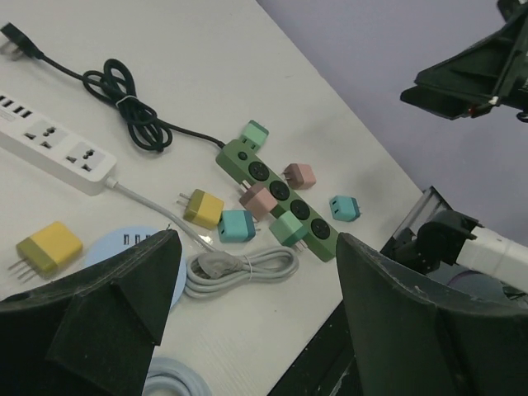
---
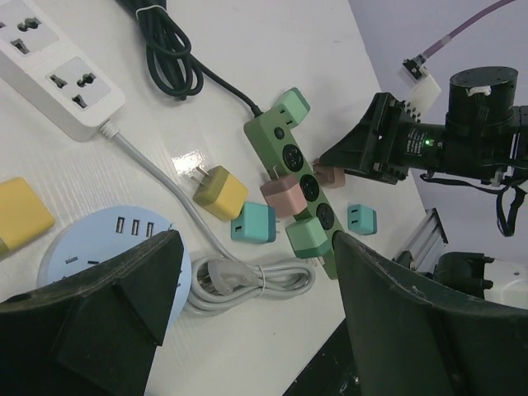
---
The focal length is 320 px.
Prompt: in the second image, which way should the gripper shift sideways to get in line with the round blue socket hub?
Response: left

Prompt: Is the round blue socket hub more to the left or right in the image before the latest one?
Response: left

